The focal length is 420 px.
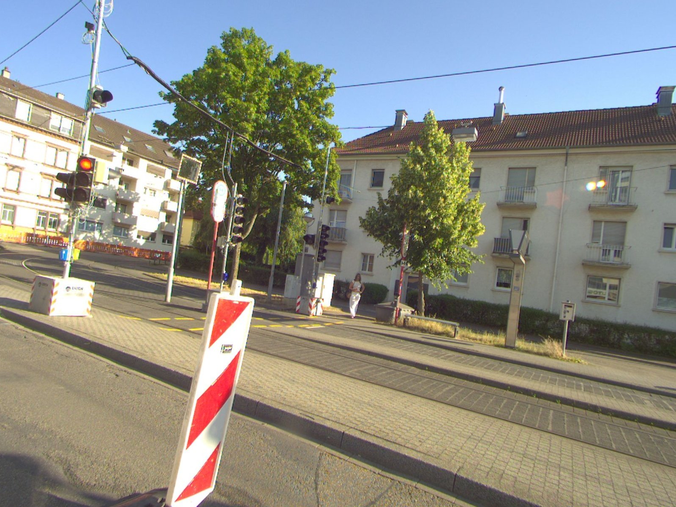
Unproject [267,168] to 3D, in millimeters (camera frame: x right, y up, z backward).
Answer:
(-3402, 3908, -20035)

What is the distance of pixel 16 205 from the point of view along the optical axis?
40935 millimetres

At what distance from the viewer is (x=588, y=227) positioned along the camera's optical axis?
75.9 ft

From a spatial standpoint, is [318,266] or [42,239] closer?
[318,266]

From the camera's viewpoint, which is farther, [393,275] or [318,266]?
[393,275]

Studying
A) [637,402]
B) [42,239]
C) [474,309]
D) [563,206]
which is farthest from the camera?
[42,239]

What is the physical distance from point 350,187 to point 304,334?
21.1 metres

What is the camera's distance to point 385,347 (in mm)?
9781

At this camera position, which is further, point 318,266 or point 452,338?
point 318,266

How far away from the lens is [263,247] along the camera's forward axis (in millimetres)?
40642

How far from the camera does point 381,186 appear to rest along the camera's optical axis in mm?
29433

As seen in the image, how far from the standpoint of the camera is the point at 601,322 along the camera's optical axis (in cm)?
1889

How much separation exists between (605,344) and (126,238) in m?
50.2

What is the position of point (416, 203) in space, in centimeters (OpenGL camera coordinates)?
(265, 162, -1420)

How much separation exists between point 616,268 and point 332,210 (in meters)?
17.9

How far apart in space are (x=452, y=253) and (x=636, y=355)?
9.69m

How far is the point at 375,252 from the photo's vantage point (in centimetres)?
2895

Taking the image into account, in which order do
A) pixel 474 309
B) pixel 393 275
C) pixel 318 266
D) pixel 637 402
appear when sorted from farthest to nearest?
pixel 393 275, pixel 474 309, pixel 318 266, pixel 637 402

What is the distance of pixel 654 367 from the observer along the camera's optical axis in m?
14.9

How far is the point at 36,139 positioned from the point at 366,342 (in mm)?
46426

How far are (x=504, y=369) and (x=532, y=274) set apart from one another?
633 inches

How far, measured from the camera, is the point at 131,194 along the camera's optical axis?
164 feet

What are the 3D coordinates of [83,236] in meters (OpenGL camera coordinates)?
(-28.87, 1.79, -46.53)
